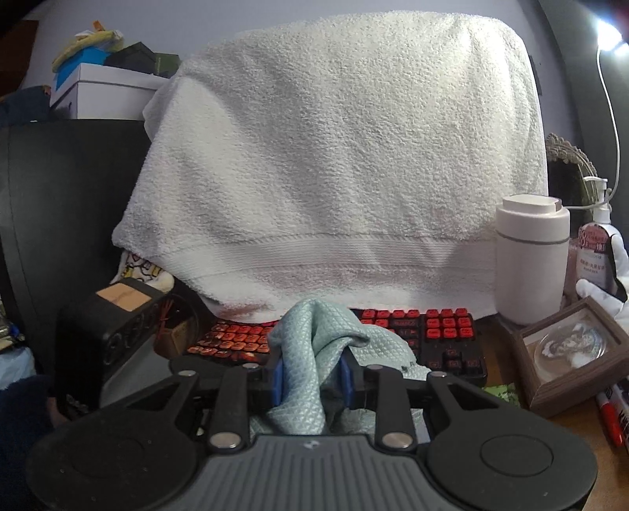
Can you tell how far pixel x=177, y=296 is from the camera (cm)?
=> 35.6 centimeters
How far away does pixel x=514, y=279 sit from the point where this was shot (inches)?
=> 10.1 inches
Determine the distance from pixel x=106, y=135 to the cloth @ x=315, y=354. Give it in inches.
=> 19.1 inches
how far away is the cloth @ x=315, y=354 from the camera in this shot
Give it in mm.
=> 126 millimeters
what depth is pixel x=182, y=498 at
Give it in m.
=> 0.039 meters
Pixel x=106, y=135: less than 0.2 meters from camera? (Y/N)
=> N
